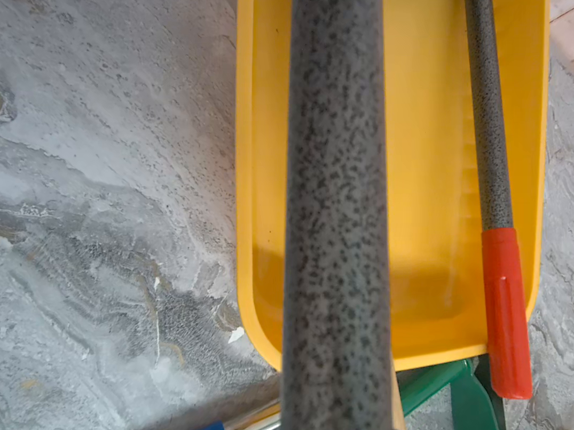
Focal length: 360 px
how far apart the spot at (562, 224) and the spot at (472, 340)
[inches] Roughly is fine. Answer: Just about 10 inches.
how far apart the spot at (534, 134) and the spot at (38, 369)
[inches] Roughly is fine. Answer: Just about 14 inches.
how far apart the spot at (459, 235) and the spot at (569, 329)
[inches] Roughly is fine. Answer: Just about 9 inches.
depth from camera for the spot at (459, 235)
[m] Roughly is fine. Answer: Depth: 0.31 meters.
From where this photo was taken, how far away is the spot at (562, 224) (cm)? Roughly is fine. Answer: Around 39 centimeters.
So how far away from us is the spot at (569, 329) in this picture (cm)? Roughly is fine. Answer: It's roughly 39 centimeters from the lens.
